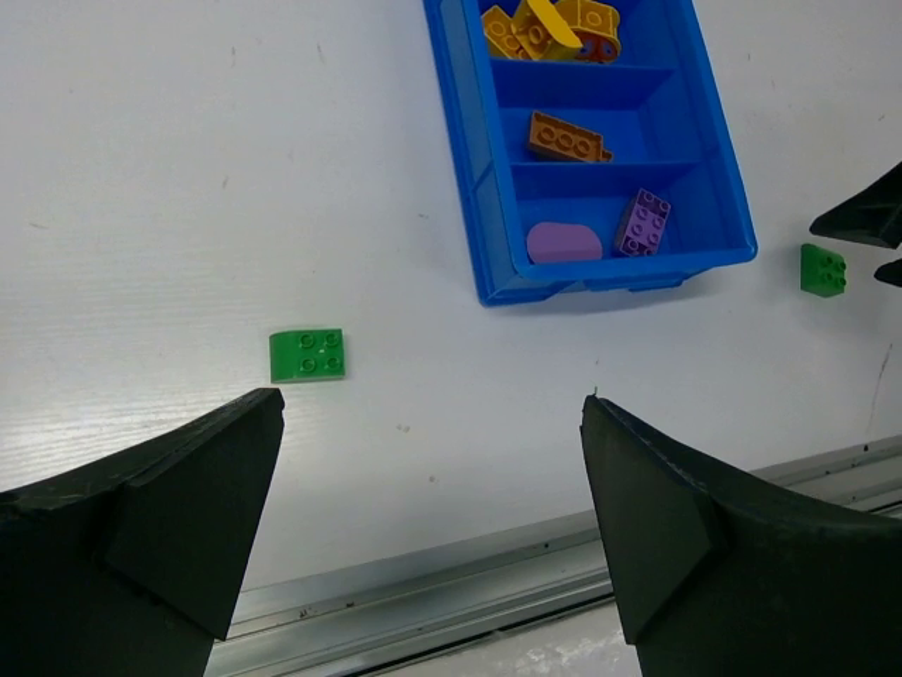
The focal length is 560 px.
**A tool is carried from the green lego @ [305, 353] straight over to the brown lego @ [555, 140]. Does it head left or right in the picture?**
Right

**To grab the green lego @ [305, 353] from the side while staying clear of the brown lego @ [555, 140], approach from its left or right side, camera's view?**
Left

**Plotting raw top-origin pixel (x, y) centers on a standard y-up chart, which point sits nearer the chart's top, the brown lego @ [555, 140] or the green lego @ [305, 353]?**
The green lego

